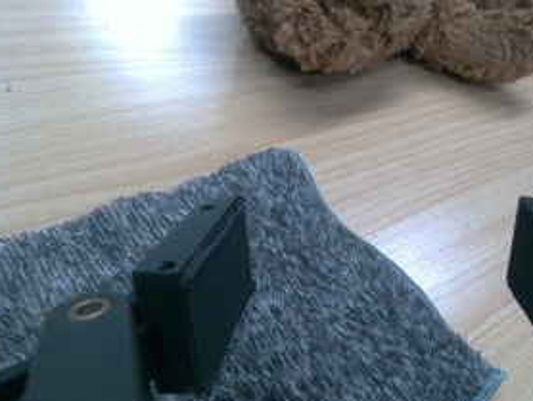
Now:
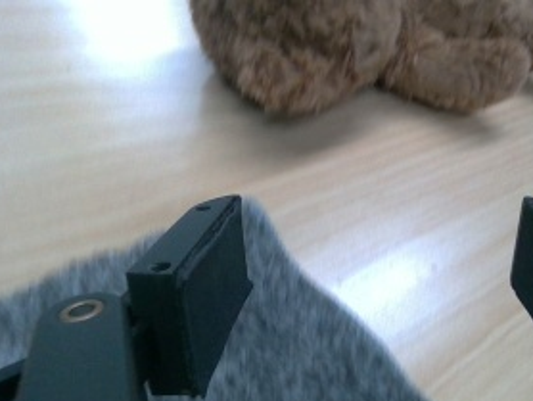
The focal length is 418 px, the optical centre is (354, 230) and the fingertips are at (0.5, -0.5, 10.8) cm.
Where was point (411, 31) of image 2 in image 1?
[444, 2]
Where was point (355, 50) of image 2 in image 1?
[392, 12]
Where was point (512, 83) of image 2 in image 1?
out of view
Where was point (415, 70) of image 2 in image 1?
[446, 39]
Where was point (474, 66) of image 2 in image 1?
[506, 36]
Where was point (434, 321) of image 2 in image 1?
[469, 275]
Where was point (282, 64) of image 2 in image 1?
[321, 21]
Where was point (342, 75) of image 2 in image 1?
[378, 37]
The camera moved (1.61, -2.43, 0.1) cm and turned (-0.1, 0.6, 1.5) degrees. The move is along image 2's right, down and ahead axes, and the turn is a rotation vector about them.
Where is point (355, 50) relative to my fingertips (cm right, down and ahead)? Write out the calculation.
Same point in image 1: (392, 12)
Lens distortion: small
With the camera's turn undone = (392, 12) rotated by (0.1, -0.6, -1.5) degrees = (382, 10)
Parallax in y = 10 - 50 = -40 px
Pixels from centre = 10 - 230 = -220 px
Depth = (focal length · move down - pixels from centre · move ahead) / parallax = (418 · (-2.43) - (-220) · 0.1) / (-40) = (-1015.74 - (-22)) / (-40) = -993.74 / (-40) = 24.8 cm
Right of the camera = (x - centre x) · depth / focal length = (355 - 354) · 24.8 / 418 = 0.1 cm
Down from the camera = (y - centre y) · depth / focal length = (50 - 230) · 24.8 / 418 = -10.7 cm
From the fingertips = (right, down, depth) - fingertips = (0.1, -10.7, 24.8) - (0.5, -0.5, 10.8) = (-0.4, -10.2, 14.0) cm
Between the fingers? no
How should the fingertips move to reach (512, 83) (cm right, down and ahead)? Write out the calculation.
Same point in image 1: out of view, so can't triangulate
Estimated depth ≈ 29.2 cm
Right of the camera = (x - centre x) · depth / focal length = (512 - 354) · 29.2 / 418 = 11.0 cm
Down from the camera = (y - centre y) · depth / focal length = (83 - 230) · 29.2 / 418 = -10.3 cm
From the fingertips = (right, down, depth) - fingertips = (11.0, -10.3, 29.2) - (0.5, -0.5, 10.8) = (10.5, -9.8, 18.4) cm
Between the fingers? no
